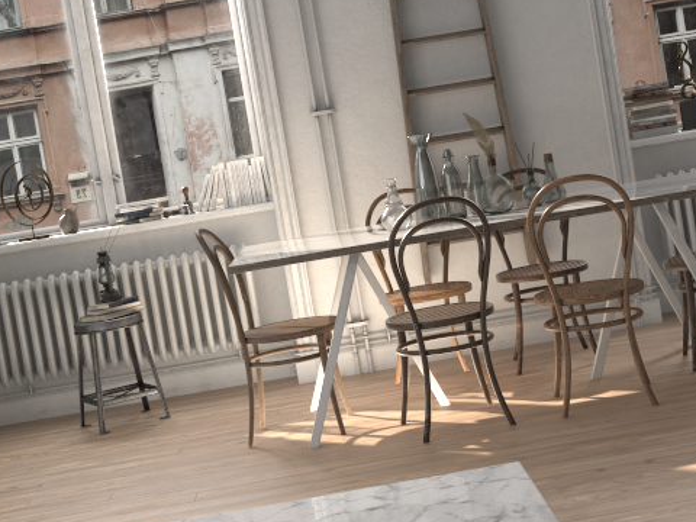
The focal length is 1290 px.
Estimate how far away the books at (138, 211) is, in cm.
688.7
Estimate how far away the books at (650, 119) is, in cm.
701.5
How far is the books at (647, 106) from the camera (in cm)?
701.5
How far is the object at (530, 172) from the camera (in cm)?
554.1
